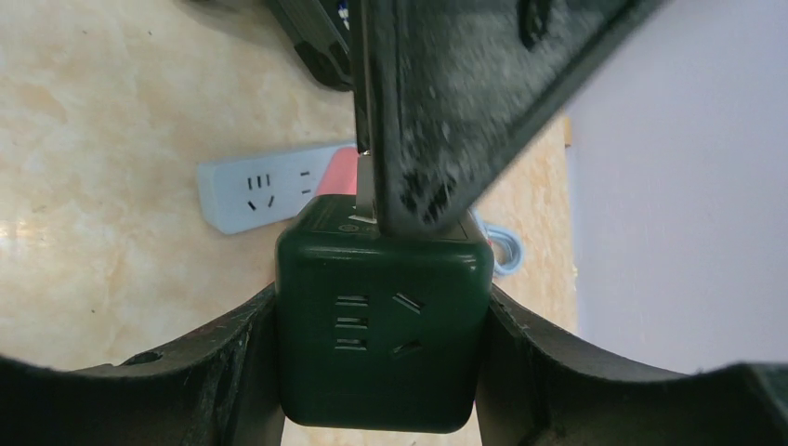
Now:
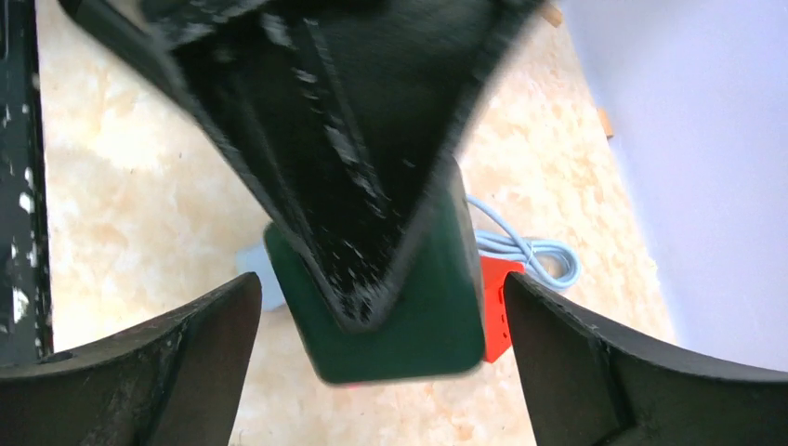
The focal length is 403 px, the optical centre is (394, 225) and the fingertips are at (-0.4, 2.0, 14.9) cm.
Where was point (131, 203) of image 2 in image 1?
[78, 71]
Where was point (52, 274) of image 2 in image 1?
out of view
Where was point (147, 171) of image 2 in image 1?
[105, 37]
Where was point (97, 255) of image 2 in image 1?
[22, 121]
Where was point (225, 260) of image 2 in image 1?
[183, 169]
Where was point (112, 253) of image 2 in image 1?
[44, 125]
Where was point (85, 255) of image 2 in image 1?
[6, 119]
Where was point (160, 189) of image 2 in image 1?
[118, 64]
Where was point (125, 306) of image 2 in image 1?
[52, 193]
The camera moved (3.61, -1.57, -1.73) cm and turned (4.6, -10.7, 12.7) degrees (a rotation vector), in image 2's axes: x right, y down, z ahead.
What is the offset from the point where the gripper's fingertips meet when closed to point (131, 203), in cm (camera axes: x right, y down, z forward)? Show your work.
In image 1: (78, 71)
Lens distortion: small
Corrected for the turn = (78, 71) rotated by (-4.6, 10.7, -12.7) degrees = (171, 178)
Disparity in x = 171 - 131 = 40 px
Pixels from centre = 171 - 394 = -223 px
Depth = (focal length × move right - pixels from centre × move ahead) / disparity = (403 × 3.61 - (-223) × (-1.73)) / 40 = (1454.83 - 385.79) / 40 = 1069.04 / 40 = 26.7 cm
Right of the camera ≈ -17.6 cm
Down from the camera ≈ -1.5 cm
Offset = (right, down, depth) - fingertips = (-17.6, -1.5, 26.7) - (-0.4, 2.0, 14.9) = (-17.2, -3.5, 11.8) cm
Would closing now pinch that exact spot? no
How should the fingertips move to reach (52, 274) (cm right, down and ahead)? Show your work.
In image 1: out of view, so can't triangulate
Depth by eye ≈ 23.9 cm
Right of the camera ≈ -20.6 cm
Down from the camera ≈ 2.9 cm
Offset = (right, down, depth) - fingertips = (-20.6, 2.9, 23.9) - (-0.4, 2.0, 14.9) = (-20.2, 0.9, 9.0) cm
Would closing now pinch that exact spot? no
